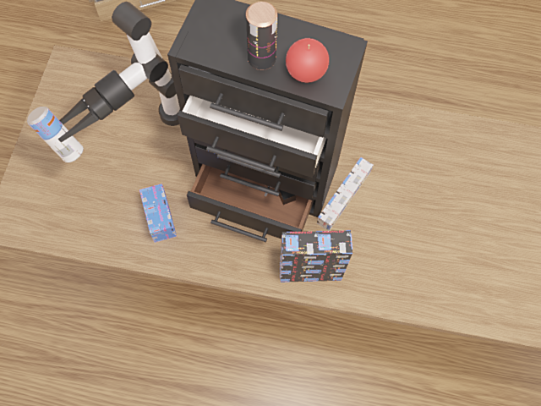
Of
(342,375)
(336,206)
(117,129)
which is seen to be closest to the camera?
(336,206)

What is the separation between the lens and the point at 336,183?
5.590 feet

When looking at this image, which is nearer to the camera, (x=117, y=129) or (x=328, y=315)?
(x=117, y=129)

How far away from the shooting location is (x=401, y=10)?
2966 mm

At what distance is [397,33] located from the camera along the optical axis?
9.567 feet

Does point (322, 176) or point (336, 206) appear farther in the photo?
point (336, 206)

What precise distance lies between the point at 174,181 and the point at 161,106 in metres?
0.217

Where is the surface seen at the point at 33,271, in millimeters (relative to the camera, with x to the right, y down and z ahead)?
(-916, 263, 2469)

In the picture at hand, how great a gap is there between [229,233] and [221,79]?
53.8 centimetres

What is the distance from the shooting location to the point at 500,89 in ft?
9.207

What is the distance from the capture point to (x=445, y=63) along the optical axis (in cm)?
285.6

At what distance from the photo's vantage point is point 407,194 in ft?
5.556

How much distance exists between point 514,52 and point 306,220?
1760mm

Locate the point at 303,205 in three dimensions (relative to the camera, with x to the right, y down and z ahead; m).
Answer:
(0.084, 0.008, 1.656)

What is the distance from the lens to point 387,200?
1.686m

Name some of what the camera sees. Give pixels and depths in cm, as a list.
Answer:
- can [53,133]: 138.9 cm

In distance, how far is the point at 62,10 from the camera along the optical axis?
294.7cm

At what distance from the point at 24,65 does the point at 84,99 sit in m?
1.596
